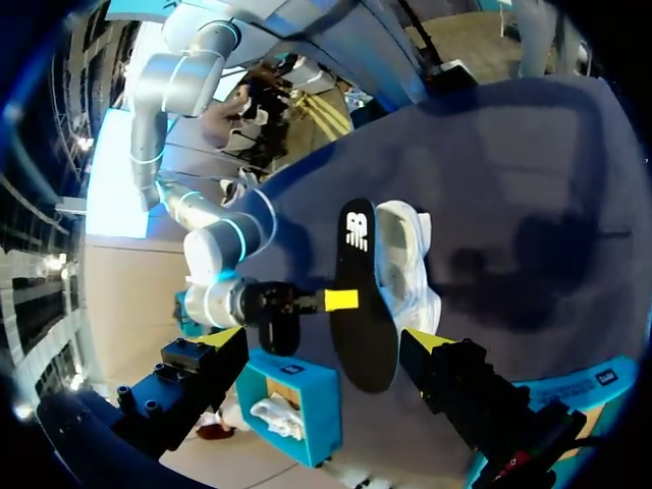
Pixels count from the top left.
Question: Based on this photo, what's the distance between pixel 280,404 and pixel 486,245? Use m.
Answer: 0.752 m

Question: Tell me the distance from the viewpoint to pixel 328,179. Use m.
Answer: 0.587 m

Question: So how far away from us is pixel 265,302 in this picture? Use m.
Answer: 0.279 m

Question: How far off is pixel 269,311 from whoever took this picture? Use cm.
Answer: 28.4 cm

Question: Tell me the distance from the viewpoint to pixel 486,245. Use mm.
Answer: 314 mm

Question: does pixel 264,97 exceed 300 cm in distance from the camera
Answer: Nope

